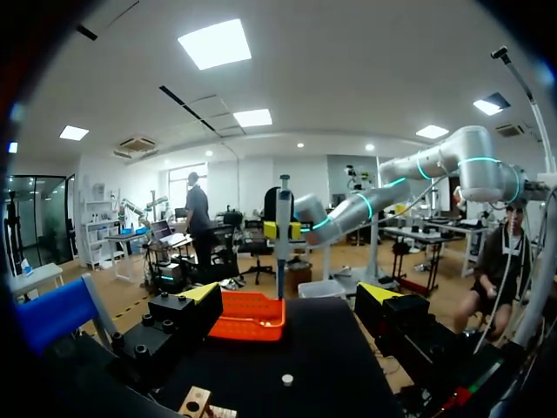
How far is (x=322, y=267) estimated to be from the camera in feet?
10.04

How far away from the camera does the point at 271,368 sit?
0.32m

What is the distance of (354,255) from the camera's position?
12.044 ft

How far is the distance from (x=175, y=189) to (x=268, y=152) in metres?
3.36

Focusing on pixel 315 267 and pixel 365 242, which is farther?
pixel 365 242

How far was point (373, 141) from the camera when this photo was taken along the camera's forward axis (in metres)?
3.84

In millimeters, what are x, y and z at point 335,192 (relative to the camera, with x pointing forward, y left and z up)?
(5292, -1413, 768)

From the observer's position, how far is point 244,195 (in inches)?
205.79

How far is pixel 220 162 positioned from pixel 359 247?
14.951 feet

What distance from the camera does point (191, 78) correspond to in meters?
1.47

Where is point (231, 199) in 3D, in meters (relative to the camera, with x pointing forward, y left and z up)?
(5.240, 1.653, 0.535)

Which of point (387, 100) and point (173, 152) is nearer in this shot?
point (387, 100)

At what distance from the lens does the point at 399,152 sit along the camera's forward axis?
4.54 meters

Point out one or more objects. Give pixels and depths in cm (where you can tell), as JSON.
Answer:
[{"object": "pipette", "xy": [284, 230], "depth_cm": 30.0}, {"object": "rack", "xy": [197, 402]}, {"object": "basket", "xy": [248, 315], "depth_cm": 55.3}]

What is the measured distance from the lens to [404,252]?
335.3 cm

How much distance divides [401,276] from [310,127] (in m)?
3.21

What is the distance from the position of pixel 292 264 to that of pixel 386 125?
10.624ft

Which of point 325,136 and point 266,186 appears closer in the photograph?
point 325,136
